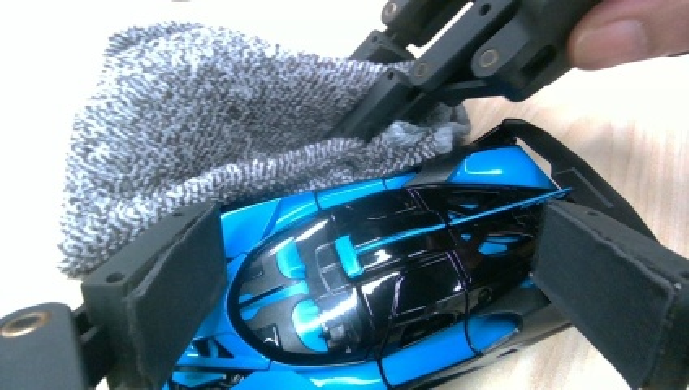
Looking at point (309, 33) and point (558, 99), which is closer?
point (558, 99)

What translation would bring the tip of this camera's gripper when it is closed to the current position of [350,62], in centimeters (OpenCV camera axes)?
(-0.8, -5.1, 0.5)

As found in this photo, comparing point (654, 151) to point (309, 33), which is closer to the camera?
point (654, 151)

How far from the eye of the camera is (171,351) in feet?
0.211

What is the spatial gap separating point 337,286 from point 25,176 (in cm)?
14.0

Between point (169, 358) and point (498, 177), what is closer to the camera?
point (169, 358)

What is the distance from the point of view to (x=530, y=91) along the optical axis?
96 mm

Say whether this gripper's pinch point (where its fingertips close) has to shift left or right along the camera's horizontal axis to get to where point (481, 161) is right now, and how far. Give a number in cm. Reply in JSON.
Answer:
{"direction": "right", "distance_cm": 3.7}

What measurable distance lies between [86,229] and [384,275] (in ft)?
0.248

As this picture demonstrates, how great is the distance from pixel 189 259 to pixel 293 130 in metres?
0.063

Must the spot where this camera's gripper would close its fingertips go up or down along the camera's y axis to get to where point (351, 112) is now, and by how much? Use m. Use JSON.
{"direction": "up", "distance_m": 0.035}

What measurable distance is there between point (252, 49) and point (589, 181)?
0.376 ft

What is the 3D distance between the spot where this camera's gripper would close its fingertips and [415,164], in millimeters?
24

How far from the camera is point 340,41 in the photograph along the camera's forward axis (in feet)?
0.702

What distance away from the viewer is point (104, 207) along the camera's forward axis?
3.62 inches

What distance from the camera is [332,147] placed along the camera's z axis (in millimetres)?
122

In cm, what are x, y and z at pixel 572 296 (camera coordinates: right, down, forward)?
(4.8, 2.1, 7.3)

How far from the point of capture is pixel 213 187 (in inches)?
4.25

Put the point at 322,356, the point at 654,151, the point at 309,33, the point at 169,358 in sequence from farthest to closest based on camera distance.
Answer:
1. the point at 309,33
2. the point at 654,151
3. the point at 322,356
4. the point at 169,358

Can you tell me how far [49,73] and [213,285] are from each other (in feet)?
0.578

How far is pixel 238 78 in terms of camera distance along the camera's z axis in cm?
10.7

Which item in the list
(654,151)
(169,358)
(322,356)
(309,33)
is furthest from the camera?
(309,33)

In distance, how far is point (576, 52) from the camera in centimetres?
8.3

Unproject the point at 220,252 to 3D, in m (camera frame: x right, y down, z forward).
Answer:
(-0.030, 0.014, 0.085)

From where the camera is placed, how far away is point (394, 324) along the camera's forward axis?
87mm

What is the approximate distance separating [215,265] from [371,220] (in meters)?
0.043

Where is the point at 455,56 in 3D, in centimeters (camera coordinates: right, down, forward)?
(3.2, -3.9, 9.9)
